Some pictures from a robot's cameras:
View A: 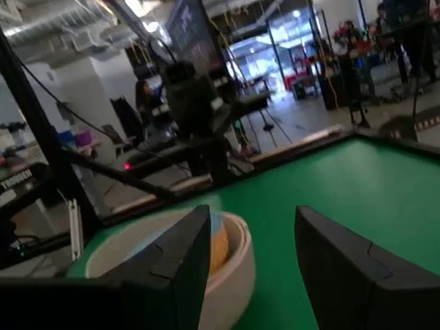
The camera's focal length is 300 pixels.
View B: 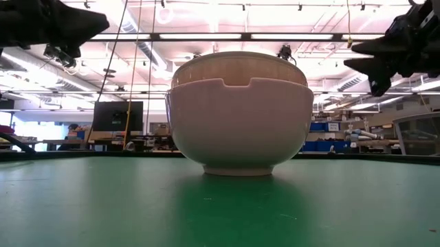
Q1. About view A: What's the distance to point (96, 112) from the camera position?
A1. roughly 442.0cm

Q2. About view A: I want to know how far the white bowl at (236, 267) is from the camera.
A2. roughly 27.4cm

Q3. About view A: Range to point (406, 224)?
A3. roughly 37.7cm

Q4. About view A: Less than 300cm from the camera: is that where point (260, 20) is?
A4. no

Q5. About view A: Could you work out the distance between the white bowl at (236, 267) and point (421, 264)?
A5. roughly 20.1cm

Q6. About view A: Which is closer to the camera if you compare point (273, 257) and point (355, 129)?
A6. point (273, 257)

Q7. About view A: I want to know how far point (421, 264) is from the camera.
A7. roughly 30.8cm

